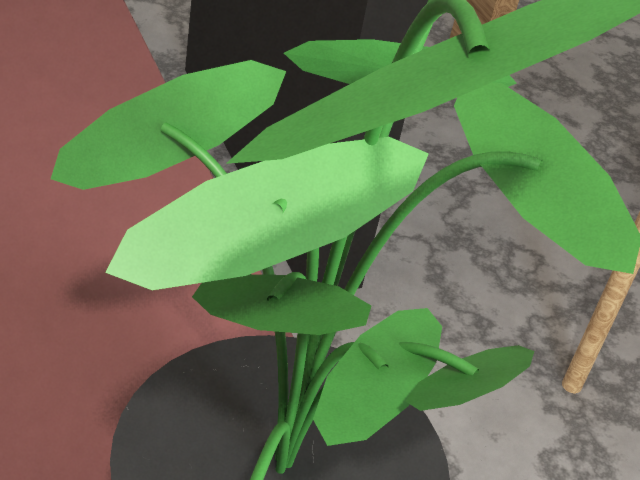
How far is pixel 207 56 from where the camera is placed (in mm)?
1824

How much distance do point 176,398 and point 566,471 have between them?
1.04m

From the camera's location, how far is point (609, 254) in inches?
11.52

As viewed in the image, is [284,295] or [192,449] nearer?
[284,295]

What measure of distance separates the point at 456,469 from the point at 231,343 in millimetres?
948

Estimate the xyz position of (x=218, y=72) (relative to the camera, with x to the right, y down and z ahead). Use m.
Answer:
(-0.035, -0.058, 0.382)

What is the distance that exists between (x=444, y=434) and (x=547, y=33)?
127.6 centimetres

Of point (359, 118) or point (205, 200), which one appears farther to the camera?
point (205, 200)

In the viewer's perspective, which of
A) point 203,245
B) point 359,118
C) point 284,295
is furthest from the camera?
point 284,295

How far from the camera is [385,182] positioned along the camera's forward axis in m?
0.31

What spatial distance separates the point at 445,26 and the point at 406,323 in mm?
1896

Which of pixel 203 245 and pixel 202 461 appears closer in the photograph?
pixel 203 245

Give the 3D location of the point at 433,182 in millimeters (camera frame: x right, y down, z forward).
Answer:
(35, -18, 340)

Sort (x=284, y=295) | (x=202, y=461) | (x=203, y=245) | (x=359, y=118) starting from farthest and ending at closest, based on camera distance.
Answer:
(x=202, y=461), (x=284, y=295), (x=203, y=245), (x=359, y=118)

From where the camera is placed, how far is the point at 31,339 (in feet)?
2.13

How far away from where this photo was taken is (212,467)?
449 mm

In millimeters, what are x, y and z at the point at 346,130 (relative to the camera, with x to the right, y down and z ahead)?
(5, -19, 190)

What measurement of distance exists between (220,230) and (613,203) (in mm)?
108

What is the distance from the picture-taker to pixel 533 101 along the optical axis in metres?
2.06

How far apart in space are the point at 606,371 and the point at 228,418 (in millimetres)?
1186

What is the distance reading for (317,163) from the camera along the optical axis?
307 mm

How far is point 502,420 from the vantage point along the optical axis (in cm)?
146.5

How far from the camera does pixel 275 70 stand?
14.90 inches
